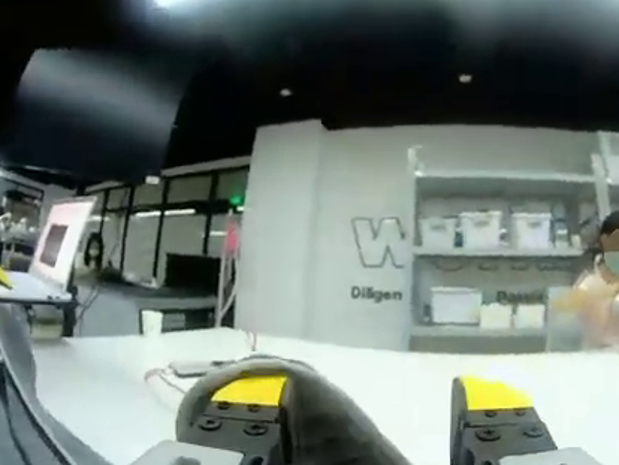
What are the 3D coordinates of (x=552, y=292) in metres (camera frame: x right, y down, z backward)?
(1.147, 0.295, -1.171)

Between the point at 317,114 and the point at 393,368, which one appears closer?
the point at 393,368

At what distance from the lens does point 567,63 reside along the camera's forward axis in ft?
5.080

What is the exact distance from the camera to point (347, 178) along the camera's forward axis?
3.008 meters

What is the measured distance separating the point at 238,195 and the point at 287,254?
4.988 ft

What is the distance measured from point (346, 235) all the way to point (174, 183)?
3.080 metres

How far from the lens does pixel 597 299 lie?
31.81 inches

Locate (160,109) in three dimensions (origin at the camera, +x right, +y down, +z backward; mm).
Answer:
(-390, -304, -701)

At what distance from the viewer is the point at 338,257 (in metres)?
2.890

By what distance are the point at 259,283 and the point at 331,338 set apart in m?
0.833

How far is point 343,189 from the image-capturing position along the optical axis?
300.3 centimetres

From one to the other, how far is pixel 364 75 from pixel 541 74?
1493 mm

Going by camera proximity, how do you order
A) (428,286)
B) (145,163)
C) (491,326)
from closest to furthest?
(145,163), (491,326), (428,286)

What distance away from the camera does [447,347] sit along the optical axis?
2239 mm

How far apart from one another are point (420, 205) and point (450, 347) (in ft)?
4.107

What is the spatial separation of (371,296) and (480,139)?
1.811 metres

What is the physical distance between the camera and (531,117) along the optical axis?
2.296 meters

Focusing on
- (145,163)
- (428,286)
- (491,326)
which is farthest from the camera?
(428,286)

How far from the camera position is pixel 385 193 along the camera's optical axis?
2.847 metres

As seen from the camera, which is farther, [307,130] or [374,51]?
[307,130]

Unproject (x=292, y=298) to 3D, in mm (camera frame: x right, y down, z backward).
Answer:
(-161, 584, -2793)

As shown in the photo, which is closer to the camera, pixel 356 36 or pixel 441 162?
pixel 356 36

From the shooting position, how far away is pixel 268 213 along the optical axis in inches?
119.13
